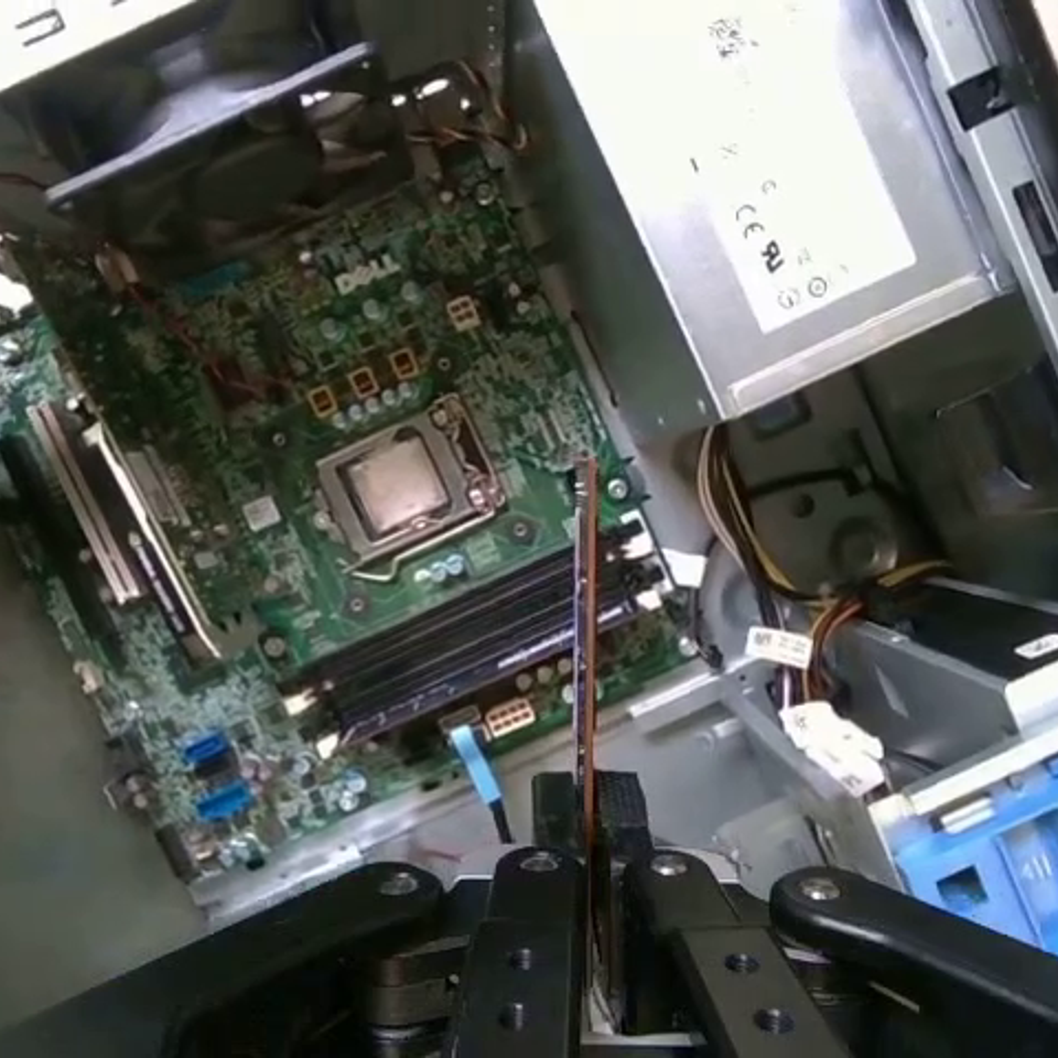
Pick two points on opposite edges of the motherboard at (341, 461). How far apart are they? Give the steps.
Real size ≈ 24.4 cm
Edge pixels: (42, 597), (576, 356)
Size in the image = √((576 − 42)² + (597 − 356)²) = 586 px
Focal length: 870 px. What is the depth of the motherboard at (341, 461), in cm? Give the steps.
Distance from the camera = focal length × real size ÷ size in the image = 870 × 24.4 ÷ 586 = 36.2 cm
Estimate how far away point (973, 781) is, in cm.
21.7
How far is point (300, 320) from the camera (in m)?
0.357
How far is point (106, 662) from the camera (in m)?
0.364
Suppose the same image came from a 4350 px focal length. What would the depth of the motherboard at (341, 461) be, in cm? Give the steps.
Distance from the camera = focal length × real size ÷ size in the image = 4350 × 24.4 ÷ 586 = 181.1 cm
